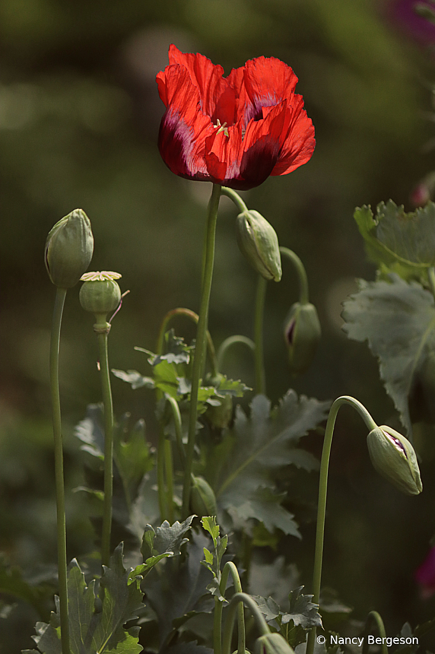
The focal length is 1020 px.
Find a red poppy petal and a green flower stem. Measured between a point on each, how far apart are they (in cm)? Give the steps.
Red poppy petal: at (182, 125), depth ~ 52.5 cm
Green flower stem: at (200, 341), depth ~ 54.2 cm
Difference across the image ~ 11.1 cm
Depth difference = 54.2 - 52.5 = 1.7 cm
Straight-line distance = sqrt(difference across the image**2 + depth difference**2) = sqrt(11.1**2 + 1.7**2) = 11.2 cm
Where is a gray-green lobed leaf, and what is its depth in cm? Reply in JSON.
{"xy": [265, 459], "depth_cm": 62.3}
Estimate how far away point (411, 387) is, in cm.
61.9
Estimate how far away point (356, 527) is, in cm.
83.5
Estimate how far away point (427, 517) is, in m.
0.77
